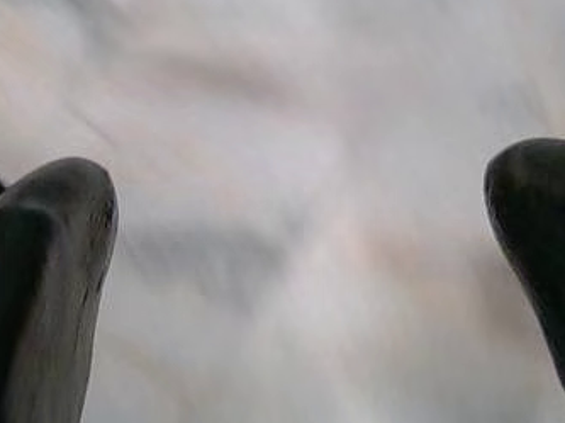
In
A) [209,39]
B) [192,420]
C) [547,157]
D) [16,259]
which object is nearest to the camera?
[16,259]

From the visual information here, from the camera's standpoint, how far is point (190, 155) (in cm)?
77.4

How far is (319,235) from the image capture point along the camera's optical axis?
74.3cm

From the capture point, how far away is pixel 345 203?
2.464ft

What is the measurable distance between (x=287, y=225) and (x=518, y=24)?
0.361 metres

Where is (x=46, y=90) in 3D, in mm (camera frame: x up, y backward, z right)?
(147, -799, -287)

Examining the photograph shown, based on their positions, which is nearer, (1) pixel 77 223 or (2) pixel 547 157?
(1) pixel 77 223

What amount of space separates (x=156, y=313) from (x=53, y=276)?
68.4cm

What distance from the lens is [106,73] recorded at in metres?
0.800

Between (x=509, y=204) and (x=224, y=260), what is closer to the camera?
(x=509, y=204)

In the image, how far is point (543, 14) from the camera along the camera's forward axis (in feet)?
2.692

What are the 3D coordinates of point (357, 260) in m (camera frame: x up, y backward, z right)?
(-0.050, -0.735, 0.077)

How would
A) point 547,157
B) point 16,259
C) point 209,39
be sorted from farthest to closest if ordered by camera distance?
1. point 209,39
2. point 547,157
3. point 16,259

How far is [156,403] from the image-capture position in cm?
71.1

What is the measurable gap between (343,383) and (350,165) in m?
0.227

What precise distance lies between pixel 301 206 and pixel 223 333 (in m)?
0.159

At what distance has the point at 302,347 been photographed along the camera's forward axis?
71.8cm

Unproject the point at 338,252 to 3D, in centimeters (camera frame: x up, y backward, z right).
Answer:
(-4.1, -73.8, 5.8)

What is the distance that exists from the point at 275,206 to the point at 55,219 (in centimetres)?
68.4

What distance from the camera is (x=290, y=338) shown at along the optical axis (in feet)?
2.364

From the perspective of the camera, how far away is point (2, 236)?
0.065 meters

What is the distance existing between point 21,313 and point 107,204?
3.9 centimetres

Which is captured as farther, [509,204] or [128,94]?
[128,94]
